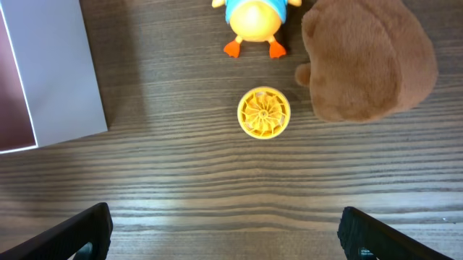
<question>After a quarter turn counterclockwise, is the brown plush below or above the yellow duck toy?
[A] above [B] below</question>
<answer>[A] above</answer>
<question>If the image's left-right axis were kept as is, which side of the yellow duck toy would the brown plush be on: left or right?
[A] left [B] right</question>
<answer>[B] right</answer>
<question>If the picture were flipped upside down, would the brown plush be above the yellow duck toy?
[A] yes [B] no</question>
<answer>[A] yes</answer>
